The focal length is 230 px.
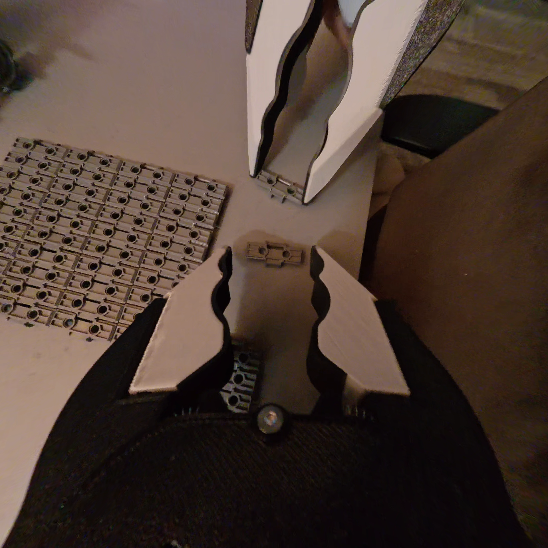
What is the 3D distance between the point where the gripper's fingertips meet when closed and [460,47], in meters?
1.93

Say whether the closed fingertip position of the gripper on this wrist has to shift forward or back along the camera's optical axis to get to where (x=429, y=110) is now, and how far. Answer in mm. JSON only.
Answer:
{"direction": "forward", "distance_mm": 145}

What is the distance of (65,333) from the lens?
0.14 m

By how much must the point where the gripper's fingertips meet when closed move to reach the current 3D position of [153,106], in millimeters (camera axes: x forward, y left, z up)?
(29, 95, 118)

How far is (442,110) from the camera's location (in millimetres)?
297

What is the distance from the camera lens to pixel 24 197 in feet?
0.51

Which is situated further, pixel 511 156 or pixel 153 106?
pixel 153 106

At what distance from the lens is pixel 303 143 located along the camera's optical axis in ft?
0.60

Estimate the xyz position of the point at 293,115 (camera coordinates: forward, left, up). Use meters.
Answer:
(0.187, -0.016, 0.128)

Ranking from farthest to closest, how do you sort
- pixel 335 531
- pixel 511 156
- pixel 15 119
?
pixel 15 119, pixel 511 156, pixel 335 531

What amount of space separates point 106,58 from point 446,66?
1729mm

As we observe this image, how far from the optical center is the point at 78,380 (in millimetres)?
139

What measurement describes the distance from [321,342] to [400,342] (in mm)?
26

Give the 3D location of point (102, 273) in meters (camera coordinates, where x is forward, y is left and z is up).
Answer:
(0.147, 0.110, 0.000)

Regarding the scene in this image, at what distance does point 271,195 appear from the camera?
0.560 feet

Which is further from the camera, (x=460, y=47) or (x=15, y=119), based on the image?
(x=460, y=47)

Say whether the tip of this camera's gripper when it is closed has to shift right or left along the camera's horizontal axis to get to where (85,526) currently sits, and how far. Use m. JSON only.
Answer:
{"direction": "left", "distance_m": 0.031}

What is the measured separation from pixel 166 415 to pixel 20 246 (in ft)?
0.56

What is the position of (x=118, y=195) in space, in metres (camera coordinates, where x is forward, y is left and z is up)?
(0.158, 0.107, 0.054)

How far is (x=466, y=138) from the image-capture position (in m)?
0.16

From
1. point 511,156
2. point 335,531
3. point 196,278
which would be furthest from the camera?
point 511,156

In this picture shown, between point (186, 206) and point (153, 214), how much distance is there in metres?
0.02

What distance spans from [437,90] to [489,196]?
154.2cm

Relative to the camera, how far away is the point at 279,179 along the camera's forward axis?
170 mm

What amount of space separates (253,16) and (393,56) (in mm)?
75

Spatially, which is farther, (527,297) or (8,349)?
(8,349)

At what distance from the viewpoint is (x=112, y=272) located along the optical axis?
147 mm
